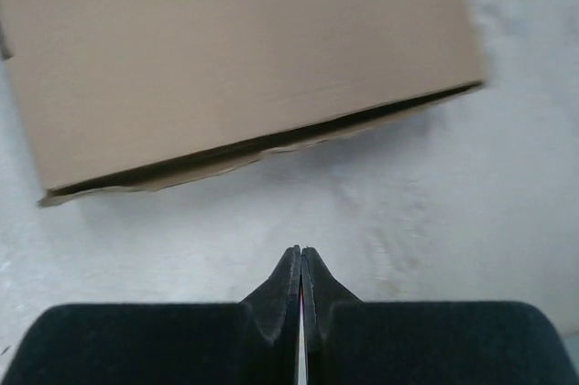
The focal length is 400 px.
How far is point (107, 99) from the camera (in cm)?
18.6
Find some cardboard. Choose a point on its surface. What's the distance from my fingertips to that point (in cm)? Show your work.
Where the fingertips would meet: at (302, 241), depth ≈ 14.8 cm
Cardboard: at (206, 58), depth ≈ 20.1 cm
Forward = object depth − fingertip depth = 20.1 − 14.8 = 5.3 cm
Right of the fingertips ≈ -4.9 cm
Down from the fingertips ≈ -8.4 cm
Distance = √(forward² + right² + down²) = √(5.3² + (-4.9)² + (-8.4)²) = 11.1 cm
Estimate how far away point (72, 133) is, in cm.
18.0
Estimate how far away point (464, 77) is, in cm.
25.2
